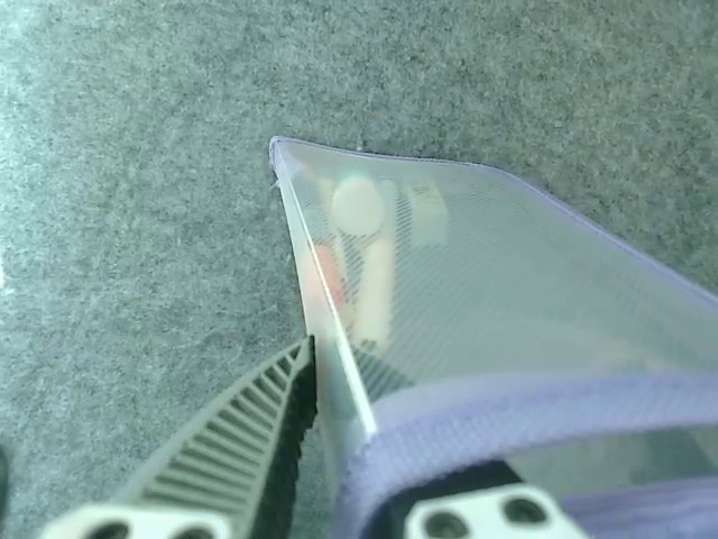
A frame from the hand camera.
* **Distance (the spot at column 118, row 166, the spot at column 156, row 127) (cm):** 2.6
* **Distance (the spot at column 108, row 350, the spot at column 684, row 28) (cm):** 34.5
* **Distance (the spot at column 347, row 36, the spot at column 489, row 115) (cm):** 8.4
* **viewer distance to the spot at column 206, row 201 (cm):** 25.4
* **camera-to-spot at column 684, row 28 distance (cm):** 27.2
